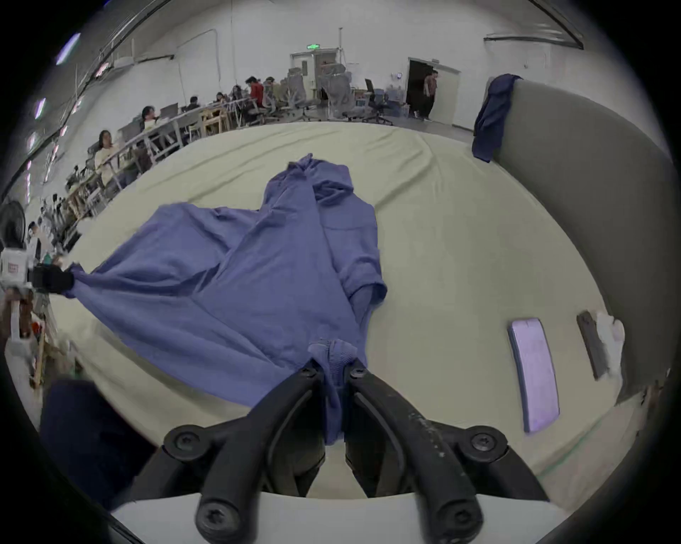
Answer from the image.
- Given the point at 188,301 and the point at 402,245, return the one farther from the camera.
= point at 402,245
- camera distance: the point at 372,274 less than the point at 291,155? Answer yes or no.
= yes
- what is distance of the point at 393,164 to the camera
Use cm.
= 51.3
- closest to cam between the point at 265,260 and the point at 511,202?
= point at 265,260
